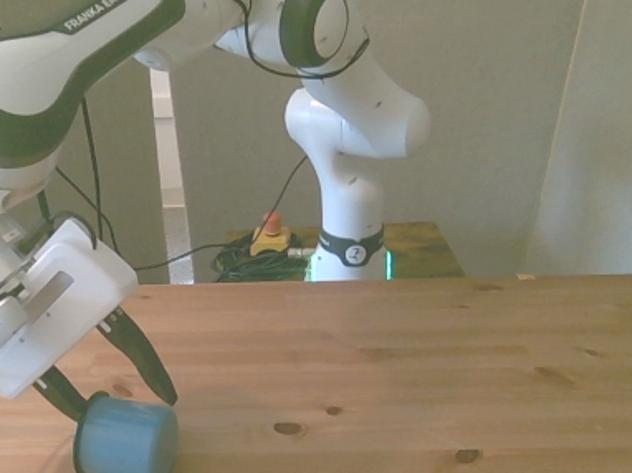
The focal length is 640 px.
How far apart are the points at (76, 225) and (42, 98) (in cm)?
9.9
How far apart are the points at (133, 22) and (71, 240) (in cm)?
20.2
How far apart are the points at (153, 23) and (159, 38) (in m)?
0.034
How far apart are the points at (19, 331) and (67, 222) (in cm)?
11.9
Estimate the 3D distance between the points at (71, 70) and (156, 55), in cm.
16.0
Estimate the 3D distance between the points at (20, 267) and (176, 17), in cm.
28.3
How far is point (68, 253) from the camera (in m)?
0.522
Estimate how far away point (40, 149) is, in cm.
50.2
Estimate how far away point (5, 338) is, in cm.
58.9
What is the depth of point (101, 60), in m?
0.533
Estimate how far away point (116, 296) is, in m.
0.531
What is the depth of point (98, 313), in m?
0.544
